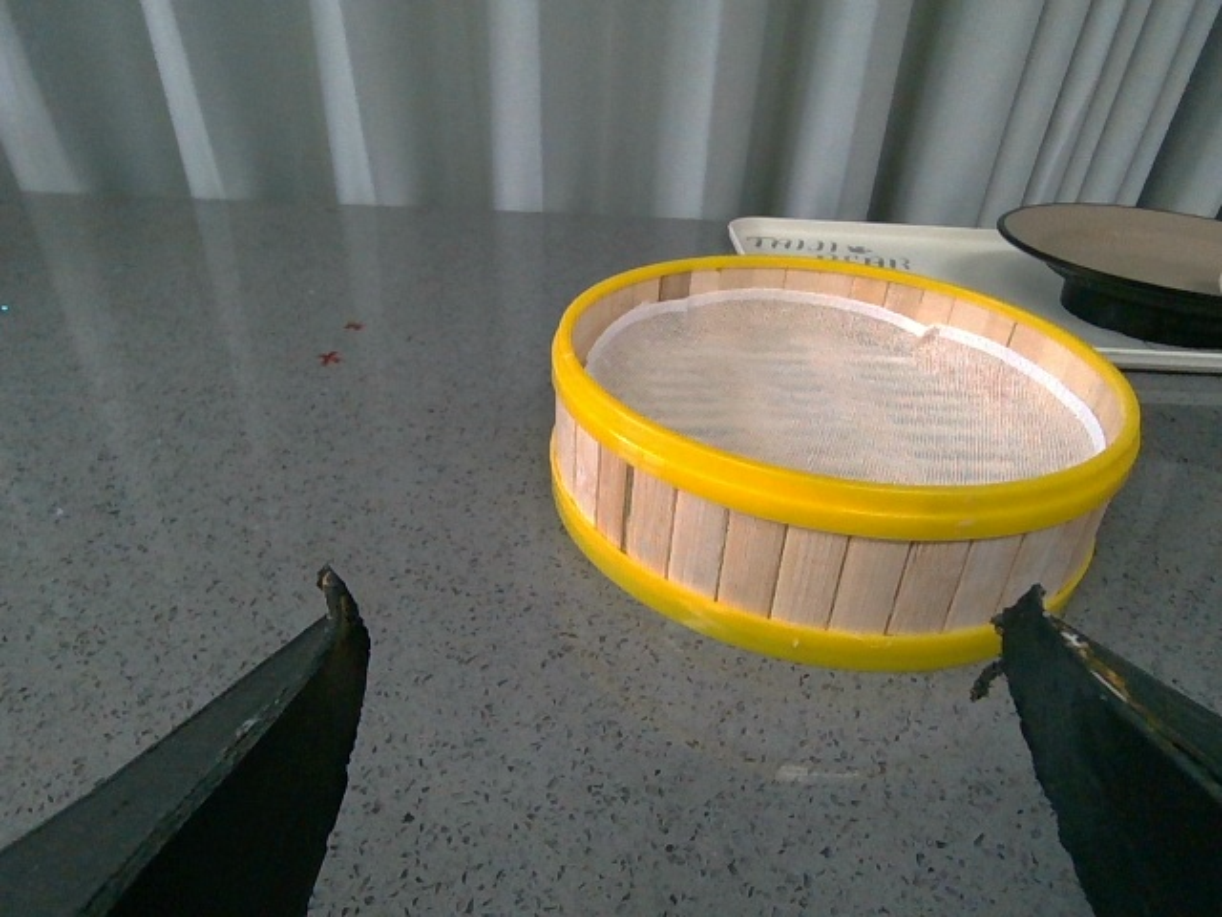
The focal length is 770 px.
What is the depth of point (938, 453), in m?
0.302
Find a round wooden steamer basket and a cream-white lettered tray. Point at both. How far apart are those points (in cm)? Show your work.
Round wooden steamer basket: at (791, 564), depth ~ 22.3 cm
Cream-white lettered tray: at (974, 258), depth ~ 65.9 cm
Gap across the image ~ 33.9 cm
Depth gap = 65.9 - 22.3 = 43.6 cm
Total distance = sqrt(gap across the image**2 + depth gap**2) = sqrt(33.9**2 + 43.6**2) = 55.2 cm
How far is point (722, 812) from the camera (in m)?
0.195
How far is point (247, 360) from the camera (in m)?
0.419
